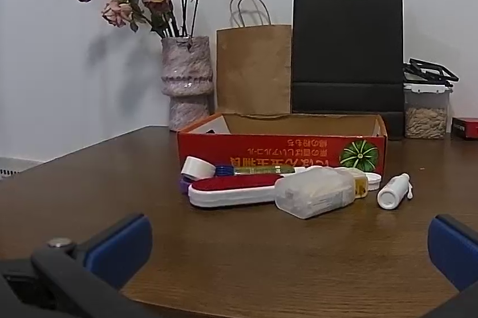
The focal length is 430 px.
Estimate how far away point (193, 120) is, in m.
1.064
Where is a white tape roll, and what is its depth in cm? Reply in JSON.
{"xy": [193, 166], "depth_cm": 58.0}
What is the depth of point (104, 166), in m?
0.727
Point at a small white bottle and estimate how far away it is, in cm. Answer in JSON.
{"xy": [393, 191], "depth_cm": 52.4}
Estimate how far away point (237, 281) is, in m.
0.360
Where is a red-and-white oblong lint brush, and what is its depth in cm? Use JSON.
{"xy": [233, 191], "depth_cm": 53.2}
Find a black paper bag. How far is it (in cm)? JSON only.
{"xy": [347, 53], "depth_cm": 95.3}
